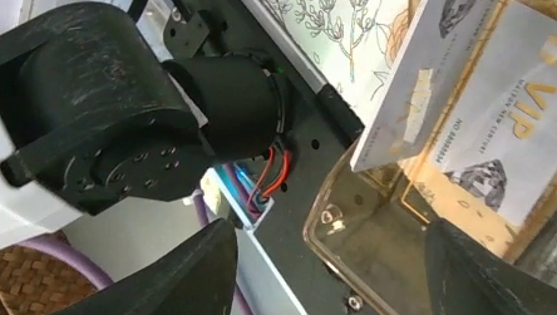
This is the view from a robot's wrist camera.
distance from camera to pixel (186, 153)? Report lengths in meters. Just the number.
Answer:
0.256
distance from camera to pixel (48, 221)? Report lengths in meters. Just the number.
Answer:
0.248
distance from camera to pixel (368, 20)? Report lengths in meters. Just the number.
Answer:
0.280
distance from camera to pixel (225, 112)? Report lengths in meters. Just the number.
Answer:
0.289
distance from camera to pixel (254, 79)? Report lengths in meters. Just the number.
Answer:
0.306
distance from camera to pixel (541, 113)? Report lengths in meters. Just the number.
Answer:
0.223
